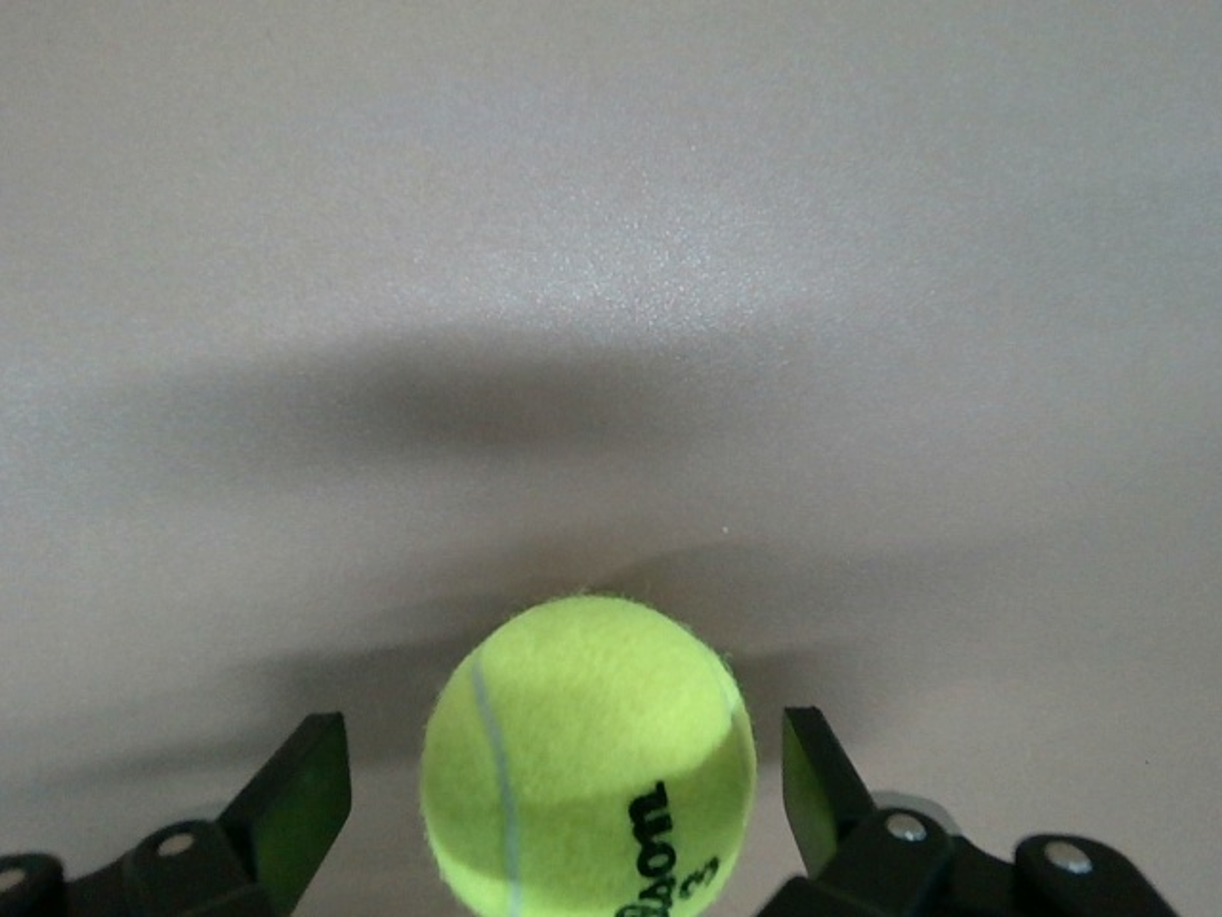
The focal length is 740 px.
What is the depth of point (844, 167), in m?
0.17
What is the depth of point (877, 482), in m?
0.18
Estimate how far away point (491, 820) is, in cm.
13.1
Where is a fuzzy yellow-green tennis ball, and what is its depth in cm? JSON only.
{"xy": [587, 768], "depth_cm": 13.0}
